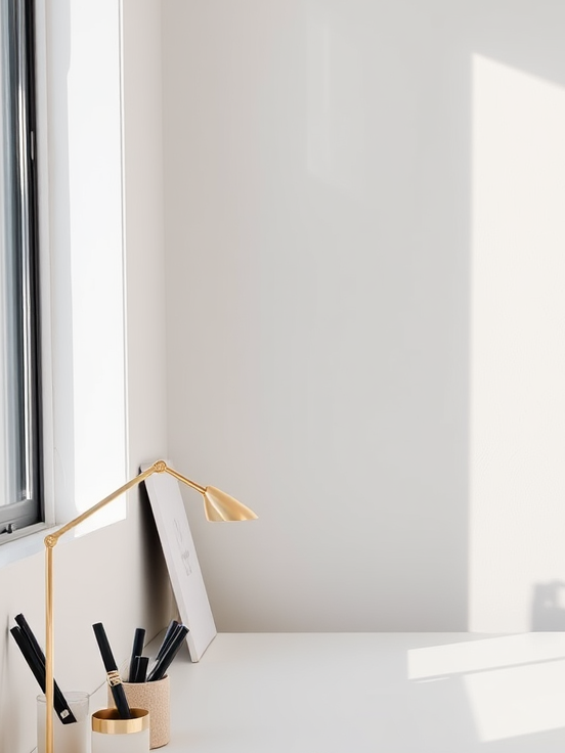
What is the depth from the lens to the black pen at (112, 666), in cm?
138.6
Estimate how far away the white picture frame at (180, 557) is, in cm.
218.9
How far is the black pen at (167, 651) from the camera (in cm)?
151.6
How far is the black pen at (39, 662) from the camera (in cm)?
135.4
